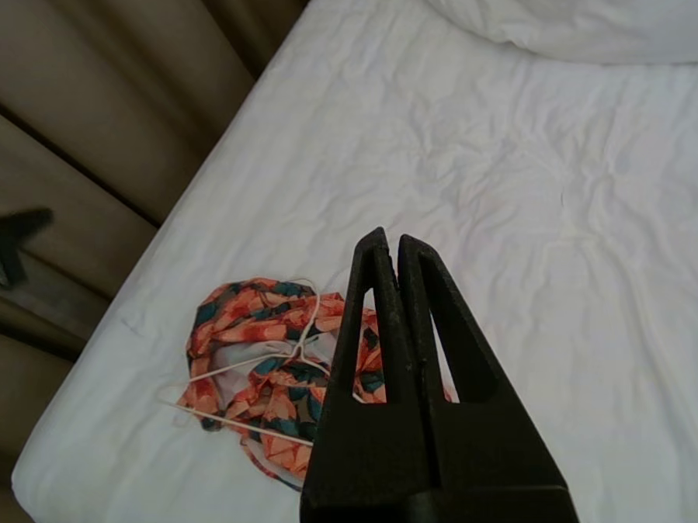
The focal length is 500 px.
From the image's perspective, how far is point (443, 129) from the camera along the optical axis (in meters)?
0.876

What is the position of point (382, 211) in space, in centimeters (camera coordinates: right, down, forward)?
(5.6, -8.3, 83.4)

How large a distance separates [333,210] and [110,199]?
2.294ft

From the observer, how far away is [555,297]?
2.180 ft

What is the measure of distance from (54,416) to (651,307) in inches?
36.38

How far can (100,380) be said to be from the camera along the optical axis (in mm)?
839

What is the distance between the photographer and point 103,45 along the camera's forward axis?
3.945ft

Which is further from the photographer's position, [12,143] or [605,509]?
[12,143]

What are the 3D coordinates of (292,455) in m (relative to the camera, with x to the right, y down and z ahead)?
(-0.075, 0.259, 0.658)

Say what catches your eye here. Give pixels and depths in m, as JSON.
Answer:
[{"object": "shirt", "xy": [248, 330], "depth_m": 0.710}]

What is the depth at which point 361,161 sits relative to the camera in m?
0.902

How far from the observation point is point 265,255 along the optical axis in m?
0.862

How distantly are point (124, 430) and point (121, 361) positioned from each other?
0.397 ft

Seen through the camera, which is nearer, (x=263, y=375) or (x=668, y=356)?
(x=668, y=356)

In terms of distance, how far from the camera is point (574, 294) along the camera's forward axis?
0.658 metres

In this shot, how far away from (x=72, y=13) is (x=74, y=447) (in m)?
0.930

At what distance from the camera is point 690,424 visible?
54.0cm

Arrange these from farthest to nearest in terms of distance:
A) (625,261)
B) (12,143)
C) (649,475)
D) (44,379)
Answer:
1. (44,379)
2. (12,143)
3. (625,261)
4. (649,475)
